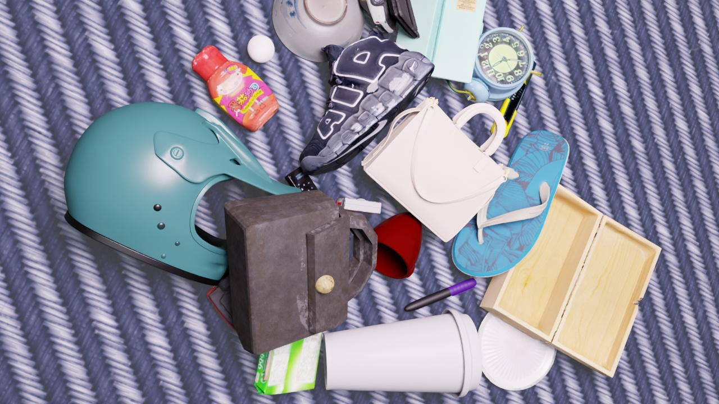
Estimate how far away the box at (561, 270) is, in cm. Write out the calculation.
Opposite edges: (492, 277), (622, 352)
True span parallel to the image plane ≈ 25.6 cm
Apparent span = √((622 - 492)² + (352 - 277)²) = 150 px
Focal length ≈ 520 px
Distance = focal length × true span / apparent span = 520 × 25.6 / 150 = 88.7 cm
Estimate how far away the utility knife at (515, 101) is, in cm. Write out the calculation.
Opposite edges: (540, 72), (504, 136)
True span parallel to the image plane ≈ 12.7 cm
Apparent span = √((540 - 504)² + (136 - 72)²) = 73 px
Distance = focal length × true span / apparent span = 520 × 12.7 / 73 = 90.5 cm
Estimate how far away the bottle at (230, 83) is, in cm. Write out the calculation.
Opposite edges: (198, 53), (268, 120)
True span parallel to the image plane ≈ 14.3 cm
Apparent span = √((268 - 198)² + (120 - 53)²) = 97 px
Distance = focal length × true span / apparent span = 520 × 14.3 / 97 = 76.7 cm
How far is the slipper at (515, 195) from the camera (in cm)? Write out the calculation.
Opposite edges: (563, 137), (470, 276)
True span parallel to the image plane ≈ 27.4 cm
Apparent span = √((563 - 470)² + (276 - 137)²) = 167 px
Distance = focal length × true span / apparent span = 520 × 27.4 / 167 = 85.3 cm
